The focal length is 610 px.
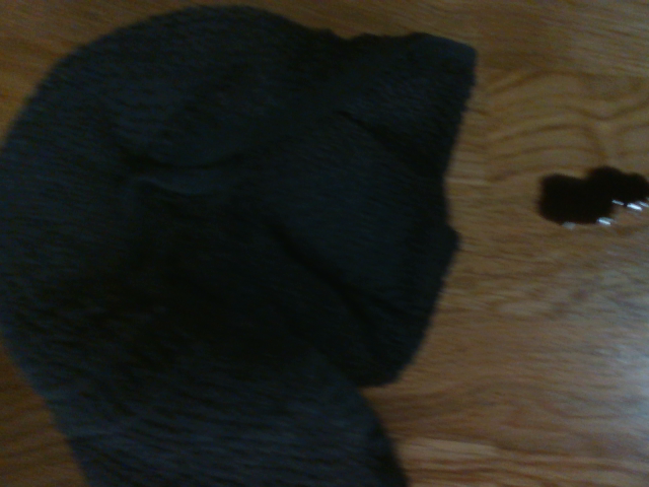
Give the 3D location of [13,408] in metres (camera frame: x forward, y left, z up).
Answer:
(0.257, 0.129, -0.071)

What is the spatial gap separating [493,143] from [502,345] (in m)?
0.08

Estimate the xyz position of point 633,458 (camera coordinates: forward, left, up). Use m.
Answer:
(0.238, -0.118, -0.085)

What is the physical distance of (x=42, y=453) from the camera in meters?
0.25

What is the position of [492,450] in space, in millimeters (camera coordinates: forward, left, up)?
(241, -65, -83)

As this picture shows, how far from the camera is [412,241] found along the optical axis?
25.4cm

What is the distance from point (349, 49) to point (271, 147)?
0.06m

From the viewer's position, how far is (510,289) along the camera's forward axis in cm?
25.1

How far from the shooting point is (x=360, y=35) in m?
0.27

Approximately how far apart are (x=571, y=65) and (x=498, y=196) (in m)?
0.06

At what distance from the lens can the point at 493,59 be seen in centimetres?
26.5

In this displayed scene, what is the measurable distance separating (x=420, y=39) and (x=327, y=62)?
41 mm

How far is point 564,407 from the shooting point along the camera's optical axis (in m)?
0.24

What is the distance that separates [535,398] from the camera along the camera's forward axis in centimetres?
24.4

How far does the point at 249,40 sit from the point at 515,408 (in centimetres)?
18.9

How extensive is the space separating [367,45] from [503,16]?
0.06m

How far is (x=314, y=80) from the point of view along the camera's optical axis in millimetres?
266

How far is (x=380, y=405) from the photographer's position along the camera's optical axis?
0.809 ft
